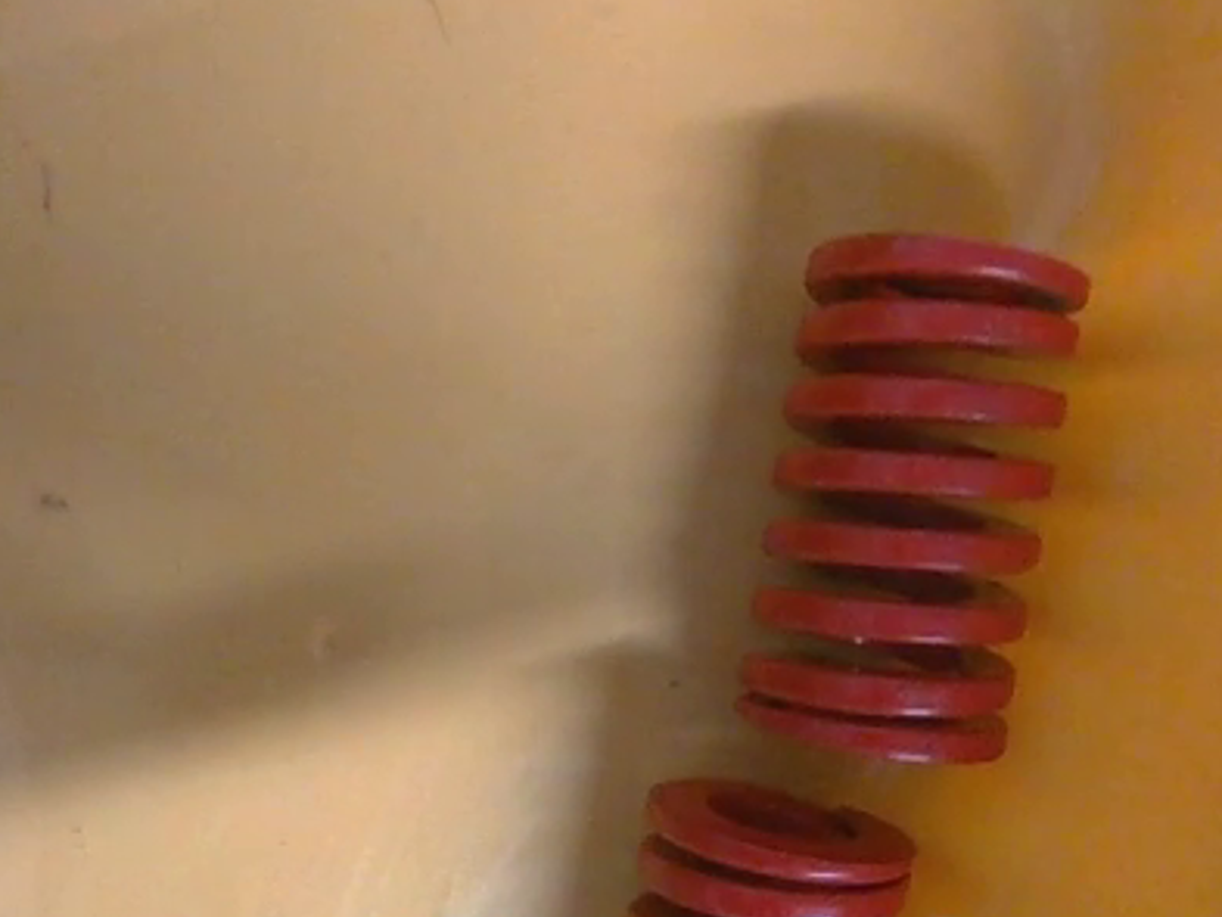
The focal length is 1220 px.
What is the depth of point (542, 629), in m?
0.141
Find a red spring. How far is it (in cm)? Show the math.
Position in the image: (897, 672)
Opposite edges: (868, 755), (954, 240)
Size in pixels = √((954 - 868)² + (755 - 240)²) = 522 px
Real size ≈ 5.1 cm
Depth = focal length × real size / size in pixels = 1220 × 5.1 / 522 = 11.9 cm
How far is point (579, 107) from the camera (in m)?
0.136
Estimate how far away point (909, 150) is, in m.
0.145
